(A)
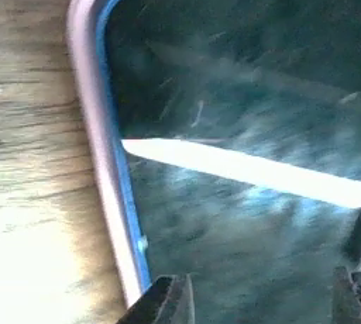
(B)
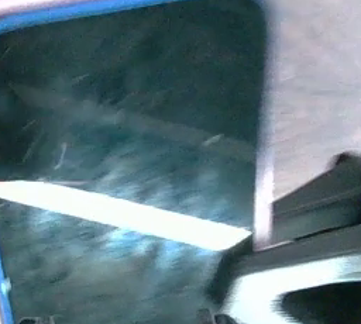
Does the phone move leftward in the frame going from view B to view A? No.
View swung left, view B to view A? Yes.
